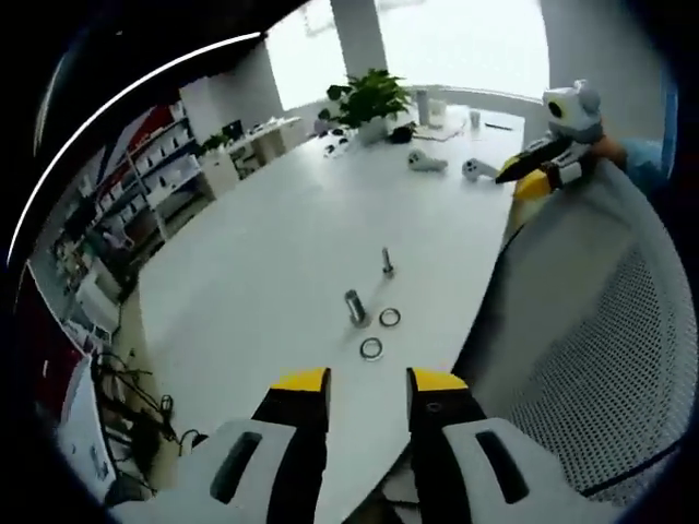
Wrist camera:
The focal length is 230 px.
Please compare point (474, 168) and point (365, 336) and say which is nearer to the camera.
point (365, 336)
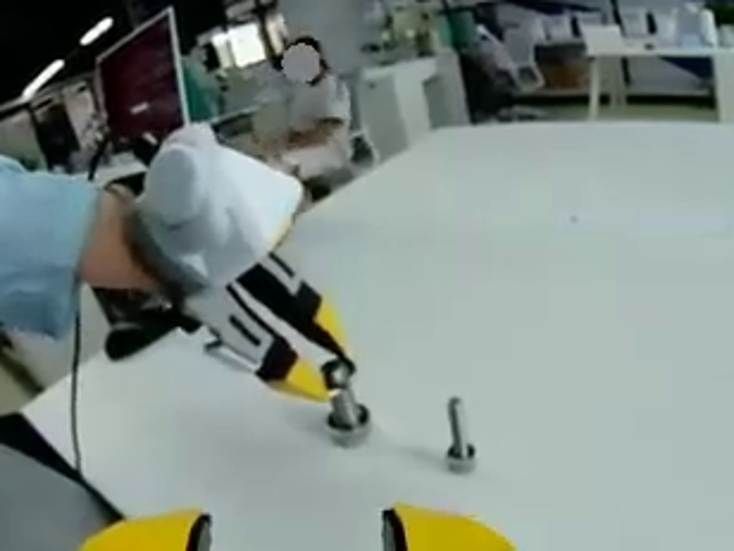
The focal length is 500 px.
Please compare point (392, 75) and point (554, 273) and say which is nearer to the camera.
point (554, 273)
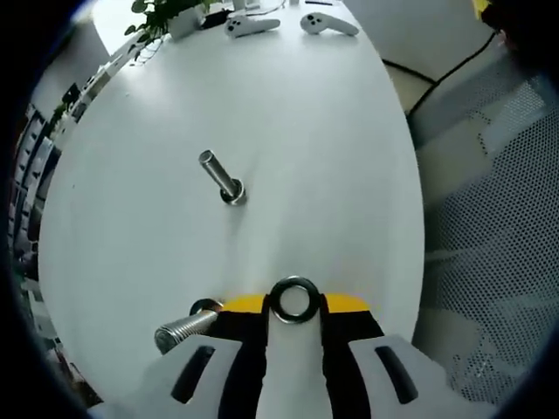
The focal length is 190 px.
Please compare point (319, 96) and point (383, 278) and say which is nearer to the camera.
point (383, 278)
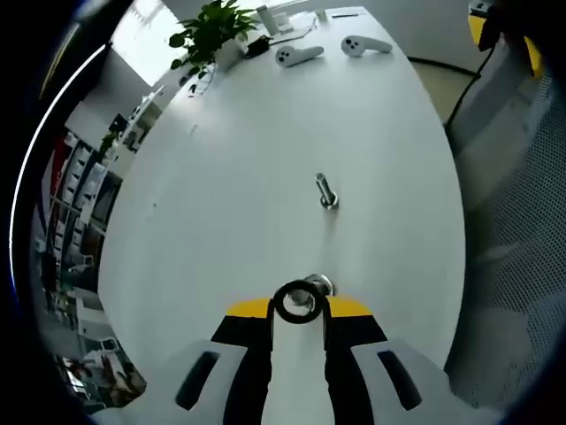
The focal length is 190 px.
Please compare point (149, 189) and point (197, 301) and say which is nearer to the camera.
point (197, 301)
